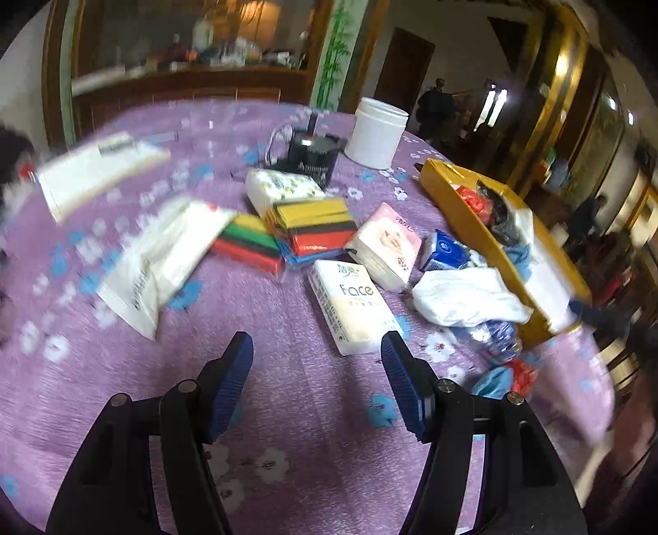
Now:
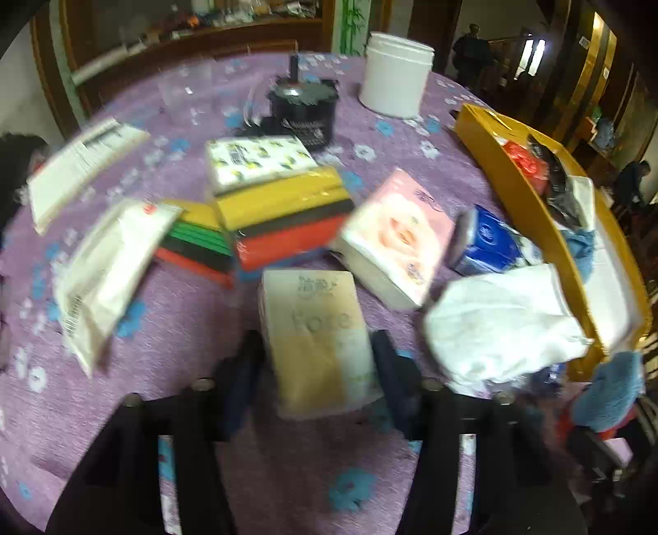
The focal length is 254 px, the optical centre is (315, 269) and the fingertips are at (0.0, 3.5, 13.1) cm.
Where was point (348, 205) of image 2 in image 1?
[353, 224]
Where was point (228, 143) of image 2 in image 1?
[267, 173]
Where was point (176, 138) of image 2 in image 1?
[198, 163]
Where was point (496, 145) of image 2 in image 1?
[451, 190]
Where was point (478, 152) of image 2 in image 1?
[436, 195]
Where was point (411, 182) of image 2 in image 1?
[393, 212]
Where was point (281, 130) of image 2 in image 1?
[297, 170]
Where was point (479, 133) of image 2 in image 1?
[438, 181]
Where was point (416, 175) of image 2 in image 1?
[394, 209]
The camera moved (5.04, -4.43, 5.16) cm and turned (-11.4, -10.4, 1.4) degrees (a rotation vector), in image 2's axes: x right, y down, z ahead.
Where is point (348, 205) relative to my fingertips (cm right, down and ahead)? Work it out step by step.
Same point in image 1: (353, 224)
Lens distortion: small
Without the rotation = (353, 224) rotated by (11.4, 10.4, -1.4) degrees = (404, 164)
Parallax in x = 404 − 348 = 56 px
Pixels from centre = 404 − 315 = 89 px
Depth = (focal length × move right − pixels from centre × move ahead) ÷ parallax = (254 × 5.04 − 89 × 5.16) ÷ 56 = (1280.16 − 459.24) ÷ 56 = 820.92 ÷ 56 = 14.7 cm
Right of the camera = (x − centre x) × depth ÷ focal length = (348 − 315) × 14.7 ÷ 254 = 1.9 cm
Down from the camera = (y − centre y) × depth ÷ focal length = (205 − 269) × 14.7 ÷ 254 = -3.7 cm
Offset = (right, down, depth) − fingertips = (1.9, -3.7, 14.7) − (0.0, 3.5, 13.1) = (1.9, -7.2, 1.6) cm
Between the fingers? no
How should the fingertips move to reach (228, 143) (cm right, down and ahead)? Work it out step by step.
Same point in image 1: (267, 173)
Lens distortion: too large to triangulate
Depth by eye ≈ 15.1 cm
Right of the camera ≈ -6.0 cm
Down from the camera ≈ -8.6 cm
Offset = (right, down, depth) − fingertips = (-6.0, -8.6, 15.1) − (0.0, 3.5, 13.1) = (-6.0, -12.1, 2.0) cm
Between the fingers? no
